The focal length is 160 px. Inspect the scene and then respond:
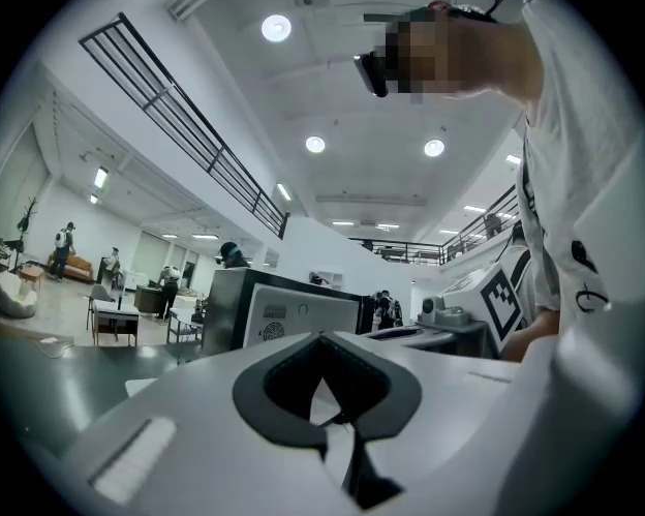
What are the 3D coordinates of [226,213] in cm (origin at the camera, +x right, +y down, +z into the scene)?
(-190.7, -88.2, 274.7)

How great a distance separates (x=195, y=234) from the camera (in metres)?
4.182

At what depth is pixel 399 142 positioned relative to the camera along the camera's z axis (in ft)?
12.118

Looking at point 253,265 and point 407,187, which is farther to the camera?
point 407,187

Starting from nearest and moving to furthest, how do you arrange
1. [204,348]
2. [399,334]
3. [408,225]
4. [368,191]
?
[399,334] < [204,348] < [368,191] < [408,225]

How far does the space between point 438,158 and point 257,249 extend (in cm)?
622.7

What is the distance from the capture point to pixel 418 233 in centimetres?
751.7

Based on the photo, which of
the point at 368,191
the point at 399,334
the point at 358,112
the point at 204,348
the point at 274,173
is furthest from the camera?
the point at 368,191

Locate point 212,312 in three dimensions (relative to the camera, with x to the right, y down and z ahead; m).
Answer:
(-0.311, 0.157, 0.374)

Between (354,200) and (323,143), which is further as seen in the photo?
(354,200)

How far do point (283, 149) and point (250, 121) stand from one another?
152.0 cm

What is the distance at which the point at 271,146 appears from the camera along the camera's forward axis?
3841mm

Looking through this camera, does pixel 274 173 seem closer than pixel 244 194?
No

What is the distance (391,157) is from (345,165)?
158.5 centimetres

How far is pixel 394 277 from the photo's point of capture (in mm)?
4109

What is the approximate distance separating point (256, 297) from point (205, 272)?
6.822 meters

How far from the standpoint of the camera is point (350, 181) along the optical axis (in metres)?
5.633

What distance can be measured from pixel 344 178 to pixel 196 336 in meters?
6.504

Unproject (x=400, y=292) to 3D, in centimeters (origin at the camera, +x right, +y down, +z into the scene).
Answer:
(212.3, 93.7, 394.1)

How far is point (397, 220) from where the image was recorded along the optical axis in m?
7.174

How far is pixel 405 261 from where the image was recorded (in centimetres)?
580.6

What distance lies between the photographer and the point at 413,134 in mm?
3348

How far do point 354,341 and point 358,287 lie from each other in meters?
4.286
